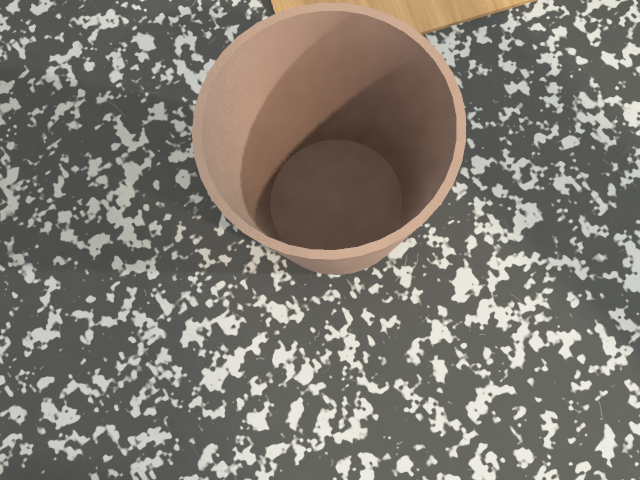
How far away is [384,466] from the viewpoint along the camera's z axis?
1.032 feet

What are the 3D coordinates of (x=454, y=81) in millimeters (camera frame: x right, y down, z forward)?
(43, -51, 259)

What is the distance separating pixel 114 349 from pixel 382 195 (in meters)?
0.128

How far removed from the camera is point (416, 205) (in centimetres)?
29.7

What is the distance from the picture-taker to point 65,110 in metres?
0.359

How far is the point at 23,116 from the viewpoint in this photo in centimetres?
35.9

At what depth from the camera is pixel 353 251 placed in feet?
0.810

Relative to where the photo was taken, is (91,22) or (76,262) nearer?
(76,262)

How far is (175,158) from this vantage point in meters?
0.350

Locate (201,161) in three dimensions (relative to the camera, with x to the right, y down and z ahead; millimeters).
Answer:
(-38, -25, 256)

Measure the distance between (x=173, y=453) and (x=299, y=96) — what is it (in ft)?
0.490

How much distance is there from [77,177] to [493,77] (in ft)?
0.613

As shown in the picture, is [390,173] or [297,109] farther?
[390,173]

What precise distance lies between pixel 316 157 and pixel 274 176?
20mm

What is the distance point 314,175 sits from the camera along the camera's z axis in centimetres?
34.1

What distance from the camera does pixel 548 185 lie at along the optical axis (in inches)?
13.35

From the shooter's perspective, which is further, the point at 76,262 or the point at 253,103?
the point at 76,262
